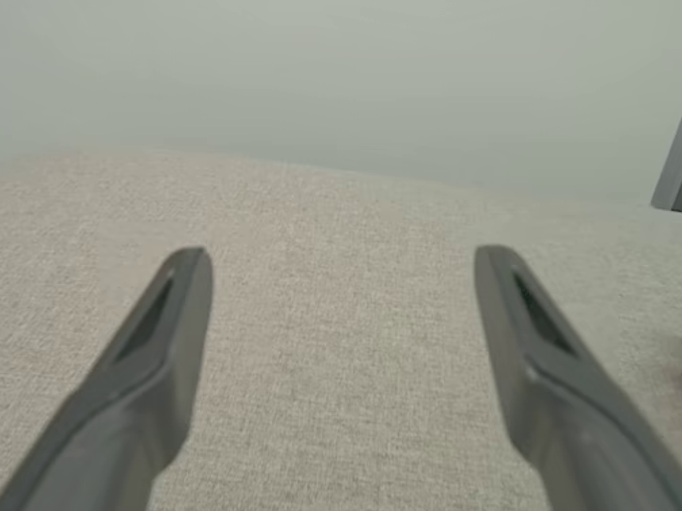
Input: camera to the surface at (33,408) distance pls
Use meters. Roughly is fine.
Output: 0.28
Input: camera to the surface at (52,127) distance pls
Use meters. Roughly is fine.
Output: 0.83
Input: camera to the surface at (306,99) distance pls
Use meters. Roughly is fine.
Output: 0.77
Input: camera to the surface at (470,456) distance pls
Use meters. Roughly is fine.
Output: 0.27
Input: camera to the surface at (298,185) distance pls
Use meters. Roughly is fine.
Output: 0.47
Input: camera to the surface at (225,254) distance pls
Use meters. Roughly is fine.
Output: 0.38
